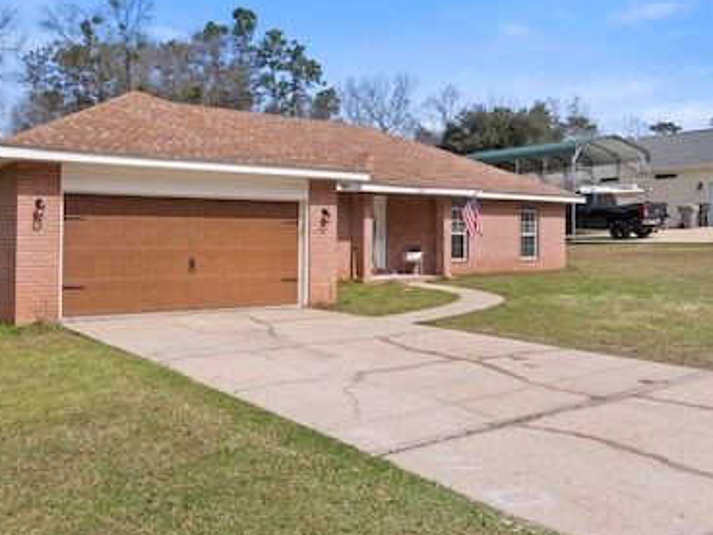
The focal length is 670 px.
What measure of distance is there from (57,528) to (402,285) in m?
13.7

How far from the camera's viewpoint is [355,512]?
12.6 ft

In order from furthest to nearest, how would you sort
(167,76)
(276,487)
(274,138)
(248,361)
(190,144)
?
(167,76), (274,138), (190,144), (248,361), (276,487)

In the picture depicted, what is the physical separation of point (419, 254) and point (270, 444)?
14.3 meters

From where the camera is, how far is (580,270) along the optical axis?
2102 cm

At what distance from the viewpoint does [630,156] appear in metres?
33.6

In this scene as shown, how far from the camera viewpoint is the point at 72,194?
1008 centimetres

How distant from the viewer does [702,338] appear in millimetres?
9874

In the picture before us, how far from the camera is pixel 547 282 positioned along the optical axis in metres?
17.9

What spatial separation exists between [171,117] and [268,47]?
30.7m

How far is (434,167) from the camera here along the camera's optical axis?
20.2 m

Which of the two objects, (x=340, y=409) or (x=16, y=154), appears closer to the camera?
(x=340, y=409)

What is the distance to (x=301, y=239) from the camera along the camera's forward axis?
13.1 metres

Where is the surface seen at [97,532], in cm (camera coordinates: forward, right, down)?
(344, -135, 137)

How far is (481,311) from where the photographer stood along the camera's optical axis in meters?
12.7

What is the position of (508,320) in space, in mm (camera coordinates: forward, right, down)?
(11439, 2420, 837)

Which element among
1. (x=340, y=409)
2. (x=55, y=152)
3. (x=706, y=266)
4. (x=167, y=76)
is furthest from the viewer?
(x=167, y=76)

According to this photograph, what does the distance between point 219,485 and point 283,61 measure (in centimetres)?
4083

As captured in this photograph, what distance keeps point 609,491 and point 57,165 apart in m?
8.69

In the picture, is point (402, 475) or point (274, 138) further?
point (274, 138)

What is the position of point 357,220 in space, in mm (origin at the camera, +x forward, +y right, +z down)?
(17667, -19, -1268)

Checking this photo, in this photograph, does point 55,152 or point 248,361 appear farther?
point 55,152

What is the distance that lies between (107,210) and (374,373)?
18.4ft
